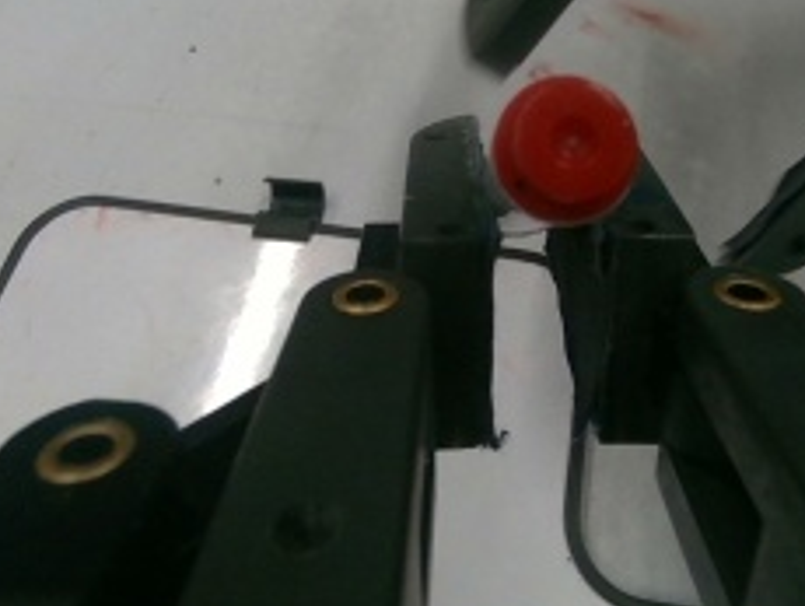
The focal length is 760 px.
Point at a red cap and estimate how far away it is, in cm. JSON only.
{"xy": [568, 148], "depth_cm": 7.4}
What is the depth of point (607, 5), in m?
0.260
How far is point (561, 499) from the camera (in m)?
0.174
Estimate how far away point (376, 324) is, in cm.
6.9
